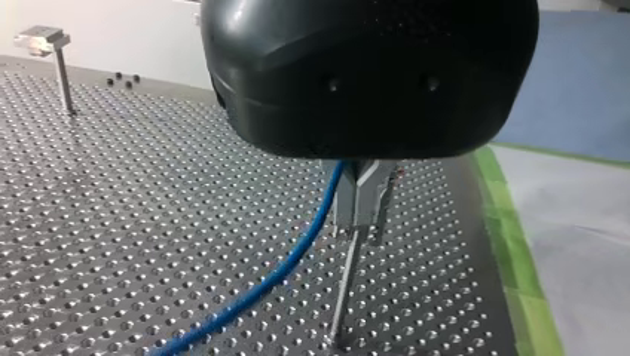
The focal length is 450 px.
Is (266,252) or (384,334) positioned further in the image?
(266,252)

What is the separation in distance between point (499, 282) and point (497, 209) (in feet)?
0.448

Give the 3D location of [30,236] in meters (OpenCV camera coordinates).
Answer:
(-0.263, 0.041, 0.411)

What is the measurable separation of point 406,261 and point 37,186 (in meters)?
0.388

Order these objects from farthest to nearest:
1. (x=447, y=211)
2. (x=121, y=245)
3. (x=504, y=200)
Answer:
(x=504, y=200) → (x=447, y=211) → (x=121, y=245)

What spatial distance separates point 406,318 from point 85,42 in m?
1.099

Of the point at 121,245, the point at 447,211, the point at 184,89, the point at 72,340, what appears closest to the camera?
the point at 72,340

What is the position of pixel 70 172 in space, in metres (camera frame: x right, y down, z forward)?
(-0.274, -0.021, 0.498)

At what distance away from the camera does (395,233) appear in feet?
1.600

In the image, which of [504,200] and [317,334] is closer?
[317,334]

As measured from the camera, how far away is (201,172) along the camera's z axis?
1.751 ft

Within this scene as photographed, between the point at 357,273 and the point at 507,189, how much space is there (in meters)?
0.286

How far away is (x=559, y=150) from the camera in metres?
0.754

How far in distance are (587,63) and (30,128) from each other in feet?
3.271

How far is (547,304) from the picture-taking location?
1.408 ft

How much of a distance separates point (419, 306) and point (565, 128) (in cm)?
57.2

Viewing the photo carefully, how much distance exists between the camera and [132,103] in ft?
2.168

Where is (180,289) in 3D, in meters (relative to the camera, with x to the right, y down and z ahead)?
(-0.118, 0.083, 0.383)

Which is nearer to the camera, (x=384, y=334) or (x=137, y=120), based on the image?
(x=384, y=334)

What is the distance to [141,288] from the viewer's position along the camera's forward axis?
0.380 meters

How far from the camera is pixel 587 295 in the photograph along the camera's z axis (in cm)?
45.0

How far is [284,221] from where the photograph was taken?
48.2 centimetres

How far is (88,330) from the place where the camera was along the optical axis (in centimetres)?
33.9
